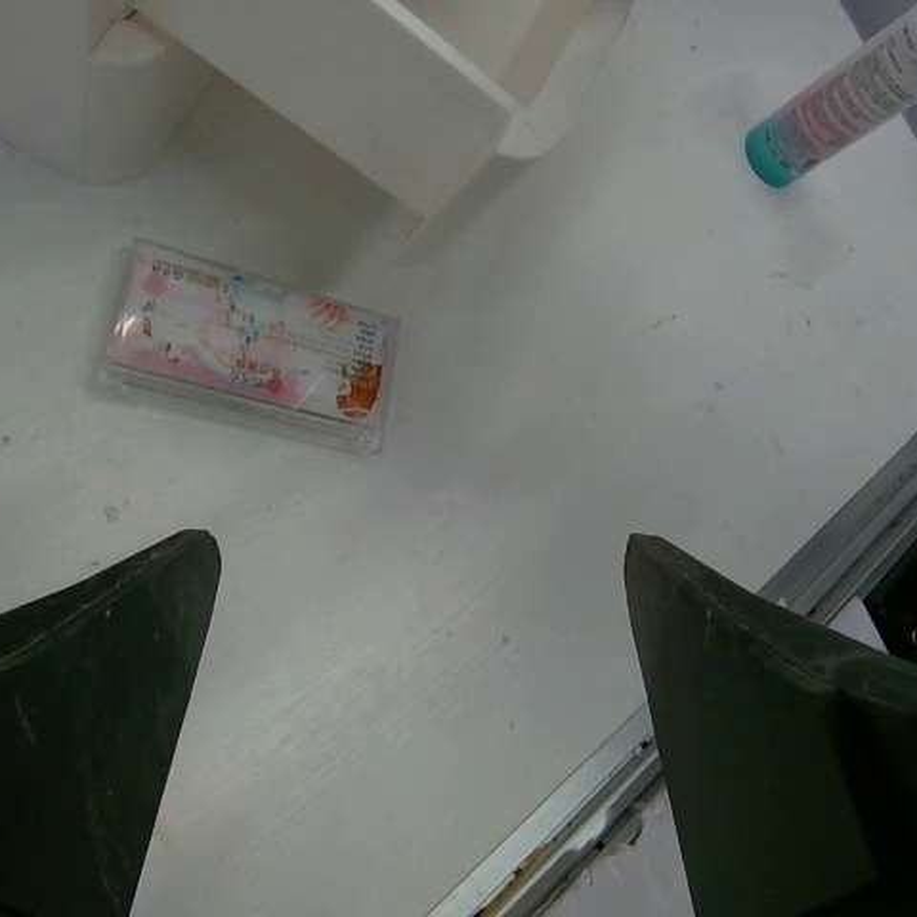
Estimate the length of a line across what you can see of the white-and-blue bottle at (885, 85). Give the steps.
Actual span ≈ 4.2 cm
Edges: (858, 50), (903, 109)
Span in pixels = √((903 - 858)² + (109 - 50)²) = 74 px
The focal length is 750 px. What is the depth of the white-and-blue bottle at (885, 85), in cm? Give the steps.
Depth = focal length × actual span / span in pixels = 750 × 4.2 / 74 = 42.6 cm
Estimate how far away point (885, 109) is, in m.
0.423
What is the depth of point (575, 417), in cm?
38.7
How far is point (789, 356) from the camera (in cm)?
46.8
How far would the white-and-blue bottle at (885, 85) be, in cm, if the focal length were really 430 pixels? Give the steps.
Depth = focal length × actual span / span in pixels = 430 × 4.2 / 74 = 24.4 cm
